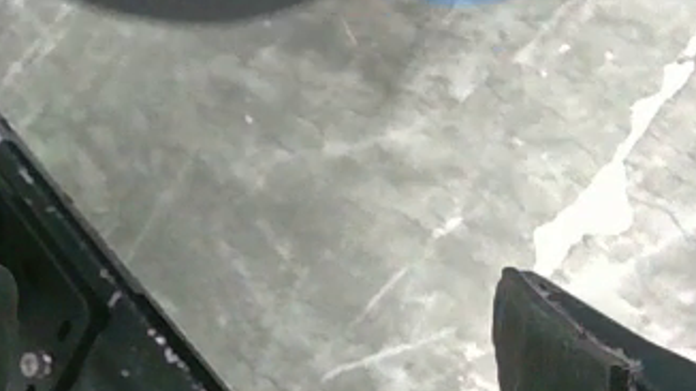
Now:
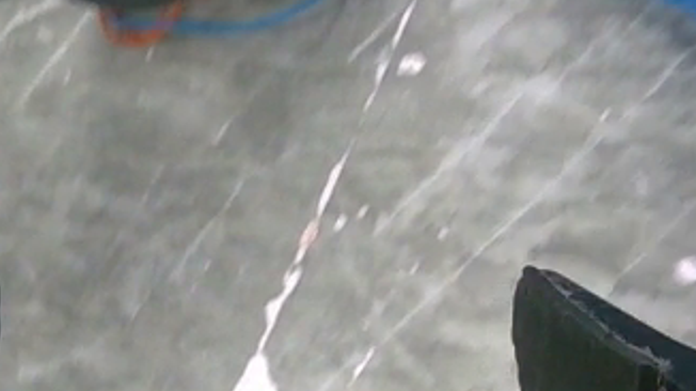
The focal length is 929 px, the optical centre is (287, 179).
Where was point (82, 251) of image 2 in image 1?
[413, 17]
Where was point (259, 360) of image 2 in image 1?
[613, 172]
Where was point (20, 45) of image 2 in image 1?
out of view
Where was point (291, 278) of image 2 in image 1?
[676, 74]
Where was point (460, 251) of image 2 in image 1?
out of view
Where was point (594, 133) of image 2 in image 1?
out of view
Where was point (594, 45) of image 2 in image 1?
out of view
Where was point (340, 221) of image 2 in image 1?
out of view
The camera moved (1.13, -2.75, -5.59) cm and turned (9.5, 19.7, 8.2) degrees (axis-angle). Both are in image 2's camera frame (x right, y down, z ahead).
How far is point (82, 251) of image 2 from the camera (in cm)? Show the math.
Same point in image 1: (413, 17)
Lens distortion: small
Corrected for the turn = (413, 17) rotated by (-9.5, -19.7, -8.2) degrees = (77, 179)
Shift in y = 179 − 251 = -72 px
Pixels from centre = 179 − 179 = 0 px
Depth = (focal length × move down − pixels from centre × move ahead) ÷ shift = (929 × (-2.75) − 0 × (-5.59)) ÷ (-72) = (-2554.75 − 0) ÷ (-72) = -2554.75 ÷ (-72) = 35.5 cm
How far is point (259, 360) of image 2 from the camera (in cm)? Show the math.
Same point in image 1: (613, 172)
Lens distortion: small
Corrected for the turn = (613, 172) rotated by (-9.5, -19.7, -8.2) degrees = (290, 302)
Shift in y = 302 − 360 = -58 px
Pixels from centre = 302 − 179 = 123 px
Depth = (focal length × move down − pixels from centre × move ahead) ÷ shift = (929 × (-2.75) − 123 × (-5.59)) ÷ (-58) = (-2554.75 − (-687.57)) ÷ (-58) = -1867.18 ÷ (-58) = 32.2 cm
